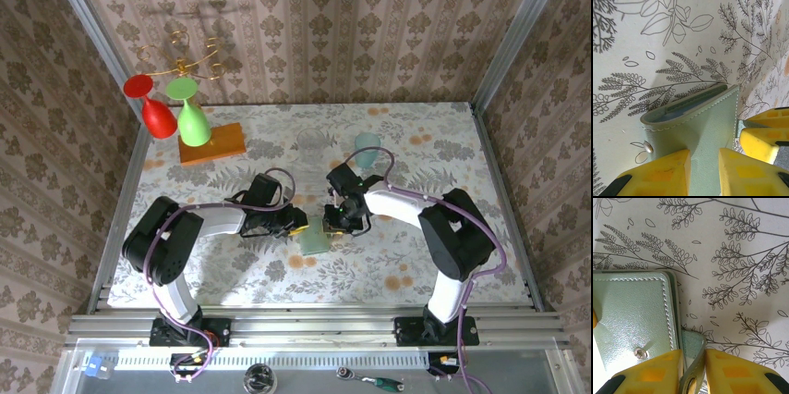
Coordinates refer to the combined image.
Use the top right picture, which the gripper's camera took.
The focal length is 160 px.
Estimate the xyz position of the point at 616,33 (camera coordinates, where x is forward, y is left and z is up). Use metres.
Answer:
(0.066, 0.030, 0.026)

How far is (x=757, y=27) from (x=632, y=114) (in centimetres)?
13.2

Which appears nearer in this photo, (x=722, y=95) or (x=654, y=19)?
(x=654, y=19)

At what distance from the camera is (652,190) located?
0.198ft

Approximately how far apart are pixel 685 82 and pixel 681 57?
16mm

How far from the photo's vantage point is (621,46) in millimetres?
69

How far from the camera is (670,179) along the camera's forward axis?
61mm

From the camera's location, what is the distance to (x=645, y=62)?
7.8cm

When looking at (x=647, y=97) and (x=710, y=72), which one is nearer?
(x=647, y=97)

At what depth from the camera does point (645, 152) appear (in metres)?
0.10

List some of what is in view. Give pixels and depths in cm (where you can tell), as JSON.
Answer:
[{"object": "bluish strip", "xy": [688, 108]}, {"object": "stud", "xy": [648, 147], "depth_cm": 8.5}]

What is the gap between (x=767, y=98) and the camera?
8.69 inches

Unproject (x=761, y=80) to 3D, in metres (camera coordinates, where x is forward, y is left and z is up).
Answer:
(0.186, -0.086, 0.021)

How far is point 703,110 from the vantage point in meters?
0.09

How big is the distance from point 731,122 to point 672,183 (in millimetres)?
79

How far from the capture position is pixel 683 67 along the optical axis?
9.6 centimetres

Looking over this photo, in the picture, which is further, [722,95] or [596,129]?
[722,95]

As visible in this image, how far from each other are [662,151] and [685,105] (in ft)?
0.10
